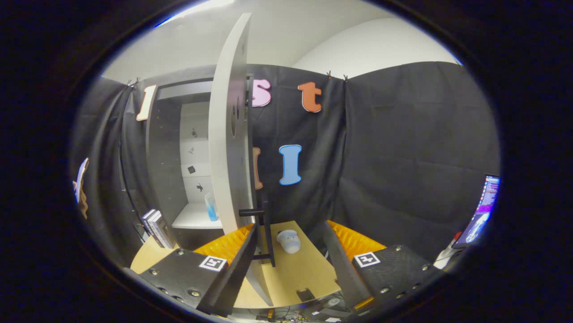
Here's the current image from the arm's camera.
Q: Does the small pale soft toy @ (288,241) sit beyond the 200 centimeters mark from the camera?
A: No.
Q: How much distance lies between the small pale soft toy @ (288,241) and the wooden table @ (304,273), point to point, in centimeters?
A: 26.0 centimeters.
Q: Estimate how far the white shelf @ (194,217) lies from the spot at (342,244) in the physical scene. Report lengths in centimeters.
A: 61.3 centimeters.
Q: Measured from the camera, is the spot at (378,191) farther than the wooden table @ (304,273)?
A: Yes.
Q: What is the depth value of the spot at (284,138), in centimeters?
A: 90.2 centimeters.
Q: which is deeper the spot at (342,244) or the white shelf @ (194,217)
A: The white shelf @ (194,217).
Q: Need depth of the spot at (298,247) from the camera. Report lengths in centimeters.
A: 69.0 centimeters.
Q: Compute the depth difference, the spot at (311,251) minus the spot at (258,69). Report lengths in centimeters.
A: -9.8 centimeters.
